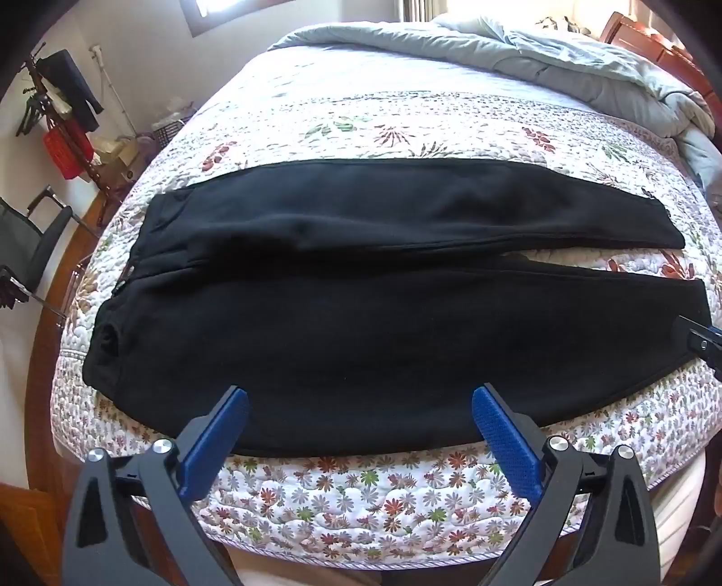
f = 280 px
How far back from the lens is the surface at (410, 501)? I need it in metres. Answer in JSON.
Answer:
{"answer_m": 0.169}
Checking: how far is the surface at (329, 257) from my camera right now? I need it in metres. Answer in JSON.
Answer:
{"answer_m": 0.252}
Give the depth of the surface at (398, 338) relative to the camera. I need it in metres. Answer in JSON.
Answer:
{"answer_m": 0.224}
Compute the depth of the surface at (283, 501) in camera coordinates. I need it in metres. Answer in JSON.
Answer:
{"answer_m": 0.176}
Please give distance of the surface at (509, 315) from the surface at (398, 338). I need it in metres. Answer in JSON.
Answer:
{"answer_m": 0.104}
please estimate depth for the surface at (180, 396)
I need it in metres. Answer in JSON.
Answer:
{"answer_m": 0.216}
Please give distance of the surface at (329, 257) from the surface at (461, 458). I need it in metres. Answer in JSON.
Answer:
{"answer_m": 0.208}
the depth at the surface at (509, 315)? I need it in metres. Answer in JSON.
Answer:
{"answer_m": 0.222}
